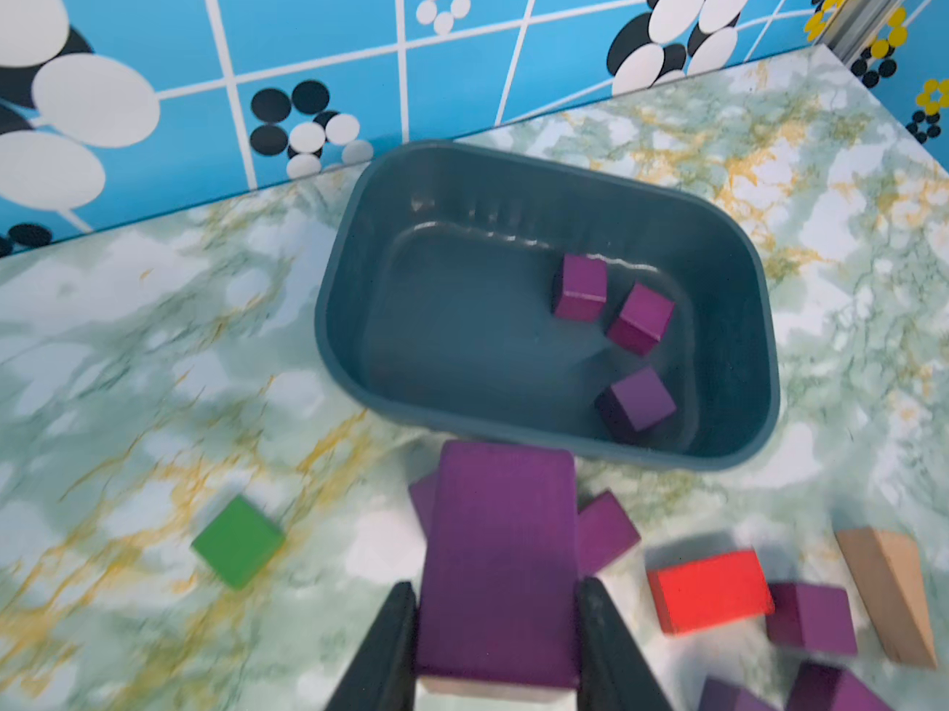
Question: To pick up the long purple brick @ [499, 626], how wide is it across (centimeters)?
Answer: roughly 2.9 cm

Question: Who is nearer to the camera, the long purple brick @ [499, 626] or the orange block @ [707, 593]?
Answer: The long purple brick, I think.

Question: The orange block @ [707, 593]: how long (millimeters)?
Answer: Looks like 64 mm.

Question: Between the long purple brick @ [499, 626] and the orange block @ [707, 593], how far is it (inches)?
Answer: roughly 8.8 in

